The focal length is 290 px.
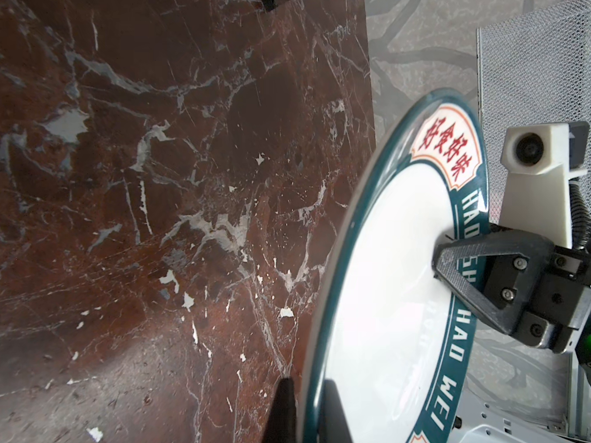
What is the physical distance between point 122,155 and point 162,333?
11.2 cm

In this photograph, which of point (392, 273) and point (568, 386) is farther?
point (568, 386)

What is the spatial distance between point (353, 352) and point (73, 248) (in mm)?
154

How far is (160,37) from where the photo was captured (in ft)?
0.69

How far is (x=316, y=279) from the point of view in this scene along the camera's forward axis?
392 mm

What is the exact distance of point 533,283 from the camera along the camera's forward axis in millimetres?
186

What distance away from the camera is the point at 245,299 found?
274mm

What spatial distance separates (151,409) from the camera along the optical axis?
0.20 m

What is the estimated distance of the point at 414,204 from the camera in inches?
5.91

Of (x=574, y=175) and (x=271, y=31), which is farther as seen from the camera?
(x=271, y=31)

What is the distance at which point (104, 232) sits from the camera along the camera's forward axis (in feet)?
0.58

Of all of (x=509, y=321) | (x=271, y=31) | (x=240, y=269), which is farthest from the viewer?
(x=271, y=31)

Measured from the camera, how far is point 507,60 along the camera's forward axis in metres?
0.52

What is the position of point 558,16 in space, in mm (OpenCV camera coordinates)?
(423, -308, 452)

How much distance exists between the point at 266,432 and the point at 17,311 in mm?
143

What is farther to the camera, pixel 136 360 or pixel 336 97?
pixel 336 97

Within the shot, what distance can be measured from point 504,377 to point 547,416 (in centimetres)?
11.3

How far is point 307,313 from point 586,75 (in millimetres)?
578

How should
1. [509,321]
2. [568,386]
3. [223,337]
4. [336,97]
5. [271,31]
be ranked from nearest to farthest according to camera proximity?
[509,321] < [223,337] < [271,31] < [336,97] < [568,386]

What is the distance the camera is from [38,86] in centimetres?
15.6

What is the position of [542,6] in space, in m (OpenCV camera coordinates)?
(0.432, -0.350, 0.492)

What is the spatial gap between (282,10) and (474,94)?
43.5cm

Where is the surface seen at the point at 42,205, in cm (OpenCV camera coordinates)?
(-12.4, -0.7, 15.5)
